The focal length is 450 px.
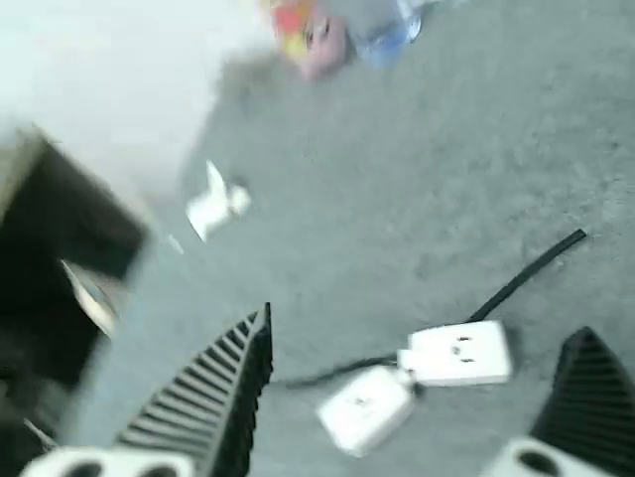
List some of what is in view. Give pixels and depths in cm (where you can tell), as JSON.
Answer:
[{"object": "white outlet block", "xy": [458, 352], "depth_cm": 23.7}, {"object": "thin black cord", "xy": [523, 276]}]

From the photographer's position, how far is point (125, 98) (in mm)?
668

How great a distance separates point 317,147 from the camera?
39.7cm

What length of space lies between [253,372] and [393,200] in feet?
0.798

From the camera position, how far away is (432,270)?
28.6 centimetres

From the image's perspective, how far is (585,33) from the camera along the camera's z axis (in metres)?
0.304

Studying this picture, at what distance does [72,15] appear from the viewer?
1.835 ft

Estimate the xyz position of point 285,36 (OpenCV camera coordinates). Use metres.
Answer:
(-0.031, -0.205, 0.449)

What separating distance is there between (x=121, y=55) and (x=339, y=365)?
53.3 cm

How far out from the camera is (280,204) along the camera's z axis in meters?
0.390

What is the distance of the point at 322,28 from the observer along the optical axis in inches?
17.00

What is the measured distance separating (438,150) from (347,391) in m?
0.181

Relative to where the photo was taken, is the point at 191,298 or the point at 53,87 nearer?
the point at 191,298

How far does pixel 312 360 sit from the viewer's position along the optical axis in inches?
11.99

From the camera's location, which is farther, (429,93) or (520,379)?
(429,93)

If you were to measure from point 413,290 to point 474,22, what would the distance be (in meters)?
0.232

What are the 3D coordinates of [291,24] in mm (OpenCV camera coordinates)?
(-24, -214, 443)

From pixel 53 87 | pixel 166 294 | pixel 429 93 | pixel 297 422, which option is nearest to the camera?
pixel 297 422
